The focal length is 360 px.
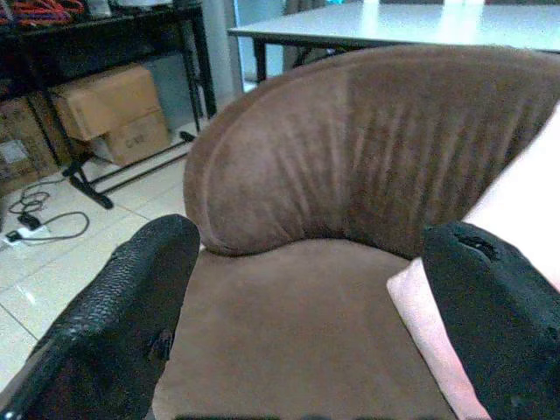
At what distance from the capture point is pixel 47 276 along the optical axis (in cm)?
120.9

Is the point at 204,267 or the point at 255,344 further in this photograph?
the point at 204,267

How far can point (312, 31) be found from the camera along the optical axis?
0.87 meters

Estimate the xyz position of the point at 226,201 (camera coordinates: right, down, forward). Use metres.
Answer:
(-0.105, -0.016, 0.644)

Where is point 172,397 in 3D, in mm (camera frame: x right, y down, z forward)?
(-153, 256, 485)

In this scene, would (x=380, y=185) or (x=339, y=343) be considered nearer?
(x=339, y=343)

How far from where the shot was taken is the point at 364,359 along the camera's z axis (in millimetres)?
492

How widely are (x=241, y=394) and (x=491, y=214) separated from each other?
401 mm

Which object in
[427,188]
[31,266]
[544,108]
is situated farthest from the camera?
[31,266]

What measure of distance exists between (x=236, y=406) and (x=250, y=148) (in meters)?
0.41

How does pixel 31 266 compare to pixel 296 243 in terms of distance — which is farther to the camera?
pixel 31 266

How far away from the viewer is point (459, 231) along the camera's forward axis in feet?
0.29

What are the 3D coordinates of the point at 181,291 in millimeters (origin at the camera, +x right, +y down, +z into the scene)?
(-25, 20, 86)

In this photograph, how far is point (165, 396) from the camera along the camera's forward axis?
489mm

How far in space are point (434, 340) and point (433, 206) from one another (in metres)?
0.24

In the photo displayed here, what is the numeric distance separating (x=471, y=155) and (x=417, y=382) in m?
0.35

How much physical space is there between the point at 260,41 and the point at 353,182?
0.51 m

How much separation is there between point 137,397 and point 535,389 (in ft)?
0.23

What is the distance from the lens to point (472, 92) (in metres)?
0.57

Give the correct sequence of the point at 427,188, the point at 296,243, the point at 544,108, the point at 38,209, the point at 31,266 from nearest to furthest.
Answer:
the point at 544,108
the point at 427,188
the point at 296,243
the point at 31,266
the point at 38,209

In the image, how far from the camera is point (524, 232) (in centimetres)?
42.4

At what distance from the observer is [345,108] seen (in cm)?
64.9

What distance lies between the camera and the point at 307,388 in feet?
1.52
